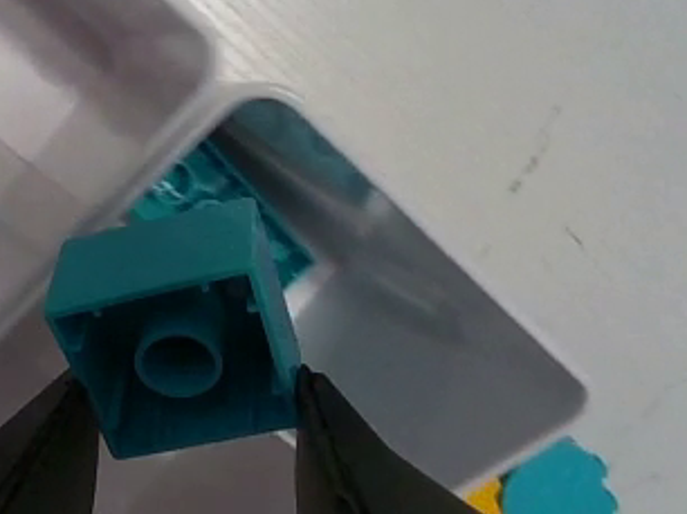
Prompt: Please tell me the depth of the spot at column 335, row 454 as seen from the camera. (in millimetres)
Response: 105 mm.

Prompt: Between the spot at column 342, row 355 and the spot at column 335, row 454, how far is it? (in millimetres)
Response: 159 mm.

Prompt: In this image, which is closer: the spot at column 667, row 380 or the spot at column 310, row 353?
Response: The spot at column 310, row 353.

Prompt: Any idea how far the spot at column 652, row 135 is from the spot at column 254, row 28? (in millimetres)
Response: 150 mm.

Prompt: Which is at a greater distance from the camera, the spot at column 254, row 28 or the spot at column 652, row 135?
Response: The spot at column 652, row 135.

Prompt: What's the depth of the spot at column 351, row 472 in this frame? (in millimetres)
Response: 99 mm.

Prompt: How far into the scene is the spot at column 342, row 355, counting from the camera? (in millimetres)
Response: 264 mm.

